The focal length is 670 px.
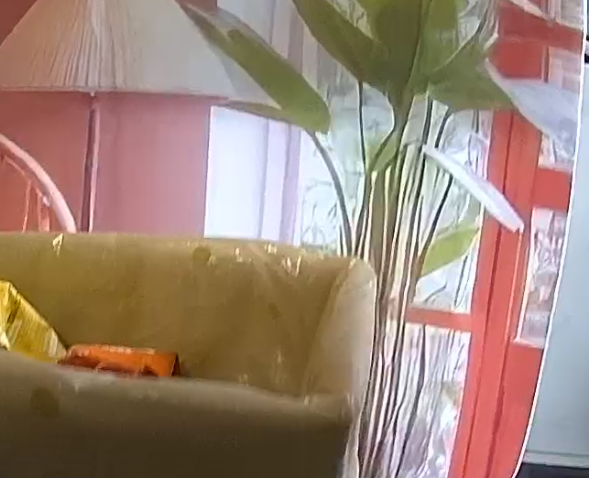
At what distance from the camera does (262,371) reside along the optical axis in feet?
1.27

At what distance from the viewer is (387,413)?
68.4cm

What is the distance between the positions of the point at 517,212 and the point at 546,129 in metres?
0.09

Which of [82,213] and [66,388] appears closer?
[66,388]

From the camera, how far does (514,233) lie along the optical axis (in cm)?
69.0

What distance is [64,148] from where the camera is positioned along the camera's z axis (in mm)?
601

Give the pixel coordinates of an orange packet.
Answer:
(119, 360)

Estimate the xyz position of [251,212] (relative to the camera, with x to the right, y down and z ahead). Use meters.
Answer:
(-0.040, -0.025, 0.645)

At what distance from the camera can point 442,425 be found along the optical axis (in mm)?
698

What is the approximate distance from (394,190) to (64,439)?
19.62 inches

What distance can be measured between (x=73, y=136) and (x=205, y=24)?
0.16 meters

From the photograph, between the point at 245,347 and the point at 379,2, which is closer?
the point at 245,347

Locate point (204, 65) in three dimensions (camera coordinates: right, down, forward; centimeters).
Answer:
(-7.9, -16.0, 61.0)

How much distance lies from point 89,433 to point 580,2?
670 millimetres

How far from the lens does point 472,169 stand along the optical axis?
66.8 cm

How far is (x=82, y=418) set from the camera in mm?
194

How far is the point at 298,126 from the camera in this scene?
63.7cm

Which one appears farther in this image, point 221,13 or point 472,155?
point 472,155
